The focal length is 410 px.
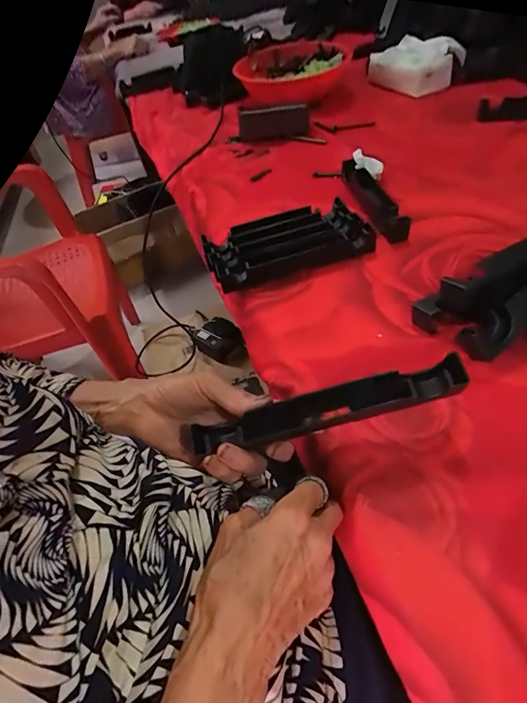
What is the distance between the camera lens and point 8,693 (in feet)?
0.544

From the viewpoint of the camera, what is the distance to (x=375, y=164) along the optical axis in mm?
592

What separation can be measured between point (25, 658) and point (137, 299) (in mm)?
1228

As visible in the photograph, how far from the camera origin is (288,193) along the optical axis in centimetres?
63.1

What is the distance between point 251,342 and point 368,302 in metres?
0.139

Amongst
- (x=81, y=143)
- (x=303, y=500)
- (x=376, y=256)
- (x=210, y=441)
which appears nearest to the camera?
(x=303, y=500)

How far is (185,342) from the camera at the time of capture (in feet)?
2.944

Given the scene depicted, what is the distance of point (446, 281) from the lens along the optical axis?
0.385 m

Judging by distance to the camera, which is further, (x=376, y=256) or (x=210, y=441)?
(x=376, y=256)

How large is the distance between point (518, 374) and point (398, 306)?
0.132m

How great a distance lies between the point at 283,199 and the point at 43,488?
0.525m

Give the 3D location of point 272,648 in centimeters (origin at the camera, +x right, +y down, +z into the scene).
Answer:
(0.5, 16.7, 23.2)

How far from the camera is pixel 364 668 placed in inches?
13.33

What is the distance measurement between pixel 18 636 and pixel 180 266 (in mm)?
1149

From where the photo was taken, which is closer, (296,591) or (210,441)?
(296,591)

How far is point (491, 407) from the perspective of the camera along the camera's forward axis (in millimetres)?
335

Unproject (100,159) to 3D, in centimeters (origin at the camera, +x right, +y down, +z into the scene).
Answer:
(-78.6, -92.8, 198.5)

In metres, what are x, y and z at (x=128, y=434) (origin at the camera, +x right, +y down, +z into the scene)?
(-0.110, 0.067, 0.335)

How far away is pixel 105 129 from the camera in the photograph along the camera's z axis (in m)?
1.474

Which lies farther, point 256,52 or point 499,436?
point 256,52

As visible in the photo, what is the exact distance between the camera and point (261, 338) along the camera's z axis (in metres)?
0.452

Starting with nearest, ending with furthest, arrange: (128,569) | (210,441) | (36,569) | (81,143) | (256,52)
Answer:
(36,569) → (128,569) → (210,441) → (256,52) → (81,143)

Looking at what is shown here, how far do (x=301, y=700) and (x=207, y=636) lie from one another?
0.111 metres
